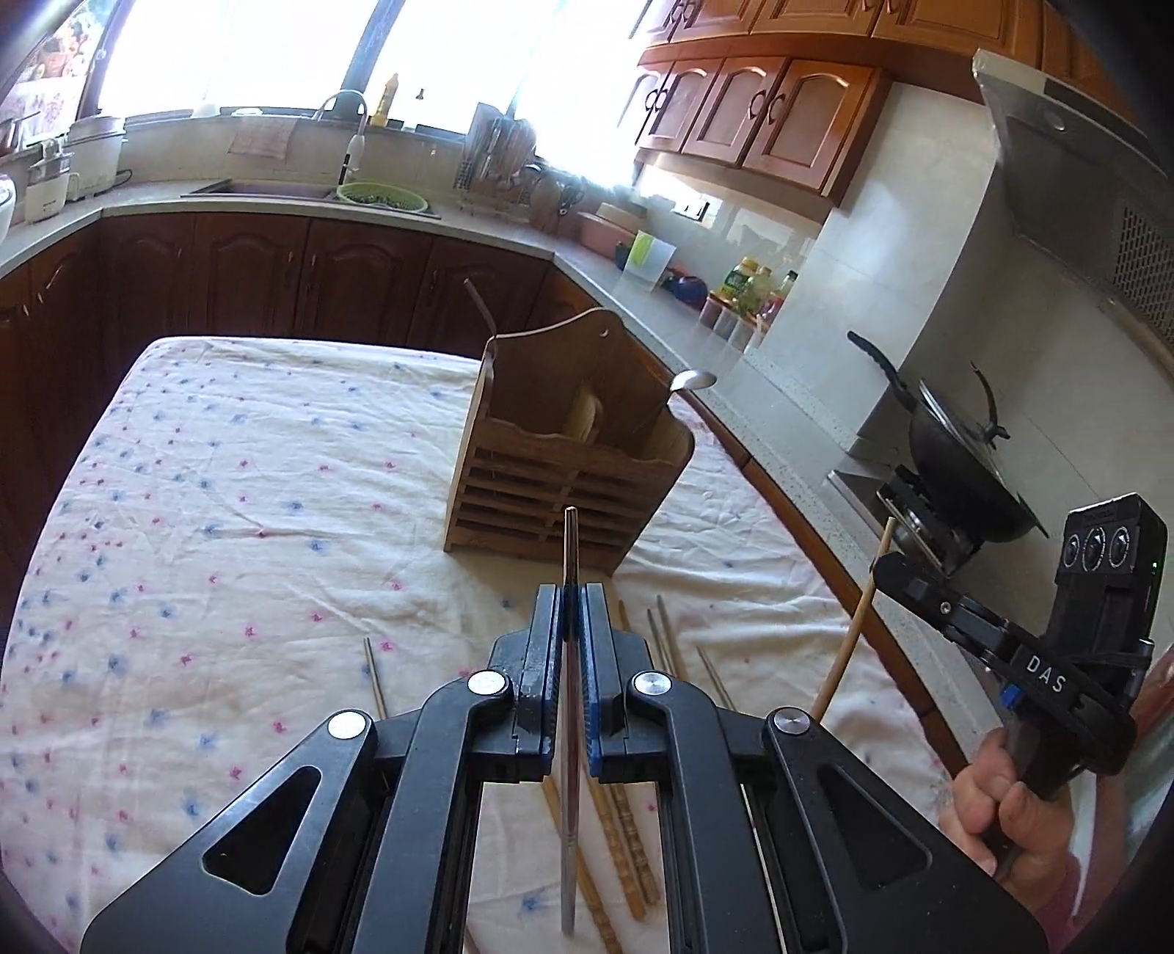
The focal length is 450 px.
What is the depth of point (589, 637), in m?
0.101
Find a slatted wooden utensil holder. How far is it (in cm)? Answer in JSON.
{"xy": [569, 422], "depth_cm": 32.0}
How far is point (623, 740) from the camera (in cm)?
7.2
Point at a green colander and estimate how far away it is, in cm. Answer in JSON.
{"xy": [365, 194], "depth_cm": 109.2}
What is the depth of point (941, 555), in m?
0.535
